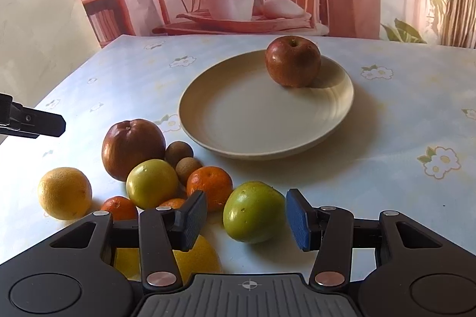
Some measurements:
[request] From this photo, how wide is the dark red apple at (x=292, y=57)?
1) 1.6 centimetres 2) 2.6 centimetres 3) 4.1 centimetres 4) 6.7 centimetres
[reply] 4
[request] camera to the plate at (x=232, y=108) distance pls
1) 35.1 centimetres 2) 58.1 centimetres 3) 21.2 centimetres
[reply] 1
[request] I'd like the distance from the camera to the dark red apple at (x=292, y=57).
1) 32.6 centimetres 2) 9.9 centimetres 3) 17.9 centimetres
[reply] 1
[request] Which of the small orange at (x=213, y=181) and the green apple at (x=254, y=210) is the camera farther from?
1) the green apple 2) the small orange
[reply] 2
